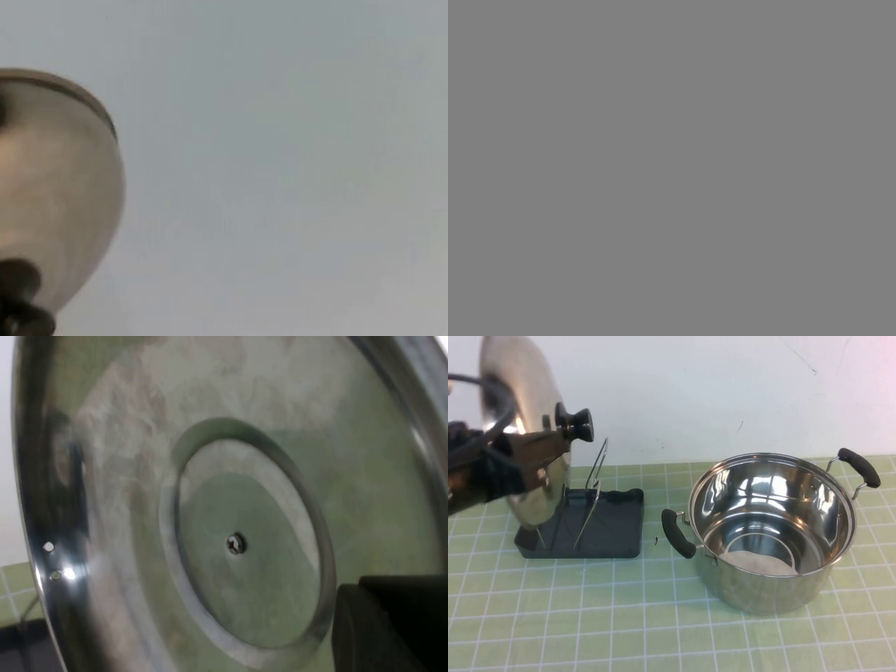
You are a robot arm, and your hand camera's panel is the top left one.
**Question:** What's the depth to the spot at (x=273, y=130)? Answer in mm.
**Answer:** 616 millimeters

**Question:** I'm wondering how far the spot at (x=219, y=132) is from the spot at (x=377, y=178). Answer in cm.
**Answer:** 13.4 centimeters

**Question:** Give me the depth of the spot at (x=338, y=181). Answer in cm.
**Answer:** 58.8 centimeters

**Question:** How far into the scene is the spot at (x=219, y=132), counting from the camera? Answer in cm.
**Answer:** 63.9 centimeters

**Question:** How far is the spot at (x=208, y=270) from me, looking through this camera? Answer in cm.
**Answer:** 64.2 centimeters

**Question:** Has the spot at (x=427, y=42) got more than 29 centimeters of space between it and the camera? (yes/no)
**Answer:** Yes

